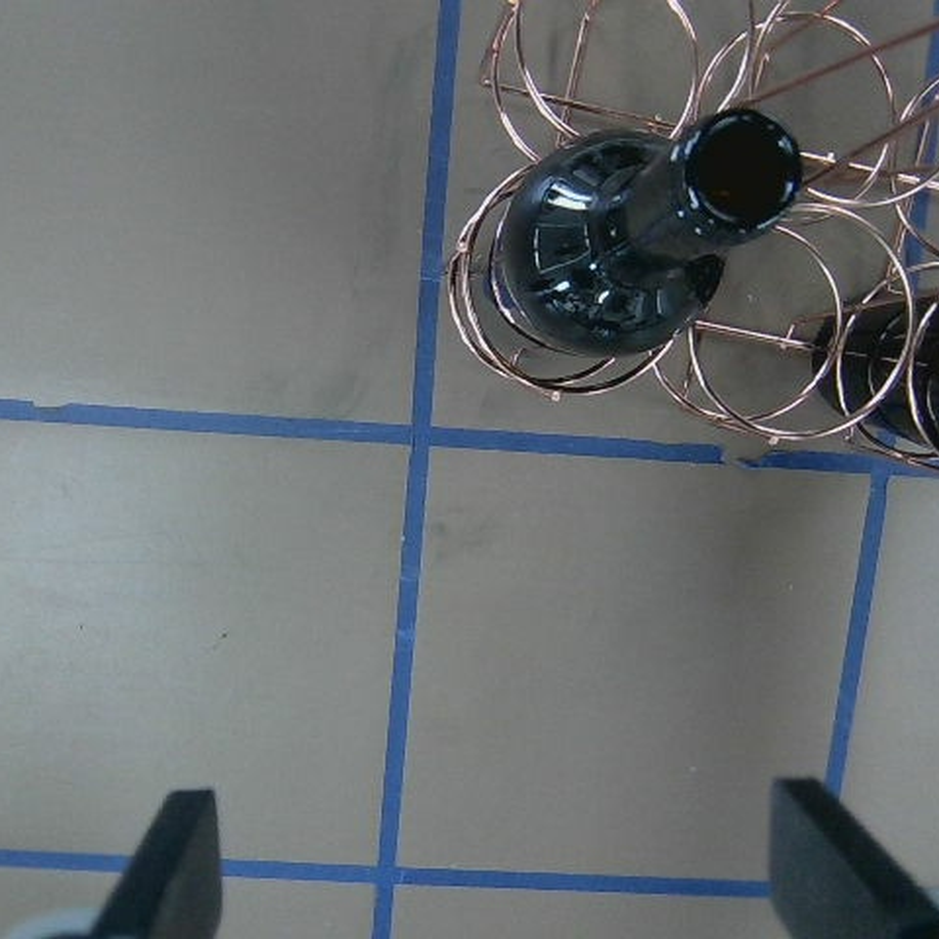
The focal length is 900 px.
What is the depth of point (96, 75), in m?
0.421
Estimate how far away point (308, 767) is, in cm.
47.7
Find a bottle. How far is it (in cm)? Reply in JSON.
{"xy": [619, 225], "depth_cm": 24.7}
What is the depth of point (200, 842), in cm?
13.3
